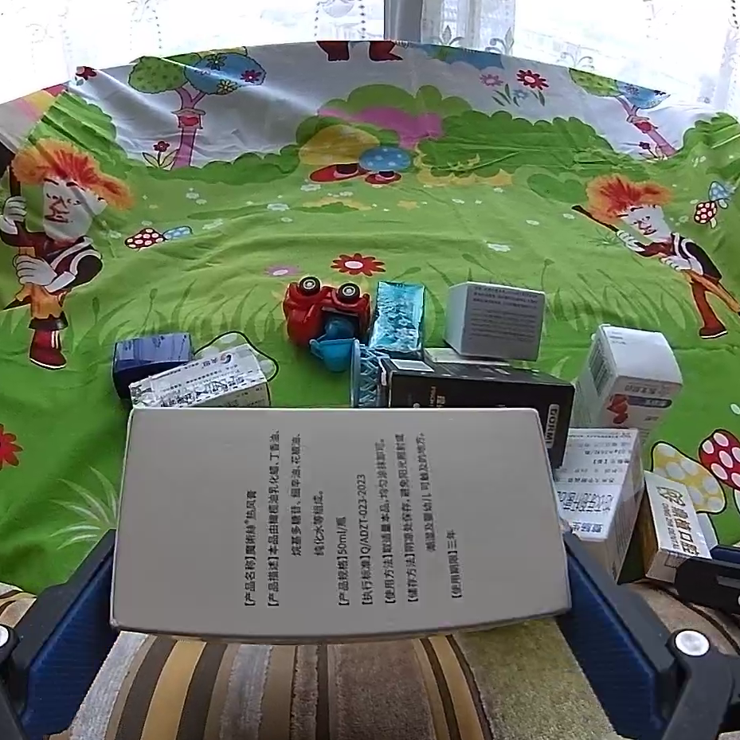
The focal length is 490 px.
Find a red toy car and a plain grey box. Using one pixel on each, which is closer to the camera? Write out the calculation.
Red toy car: pixel (311, 301), depth ≈ 29.4 cm
Plain grey box: pixel (350, 524), depth ≈ 9.4 cm
Comparison: 9.4 < 29.4
Closer: plain grey box
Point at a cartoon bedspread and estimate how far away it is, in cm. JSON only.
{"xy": [142, 197], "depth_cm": 43.1}
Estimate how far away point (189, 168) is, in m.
0.464
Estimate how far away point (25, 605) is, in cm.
15.5
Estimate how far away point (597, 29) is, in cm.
48.5
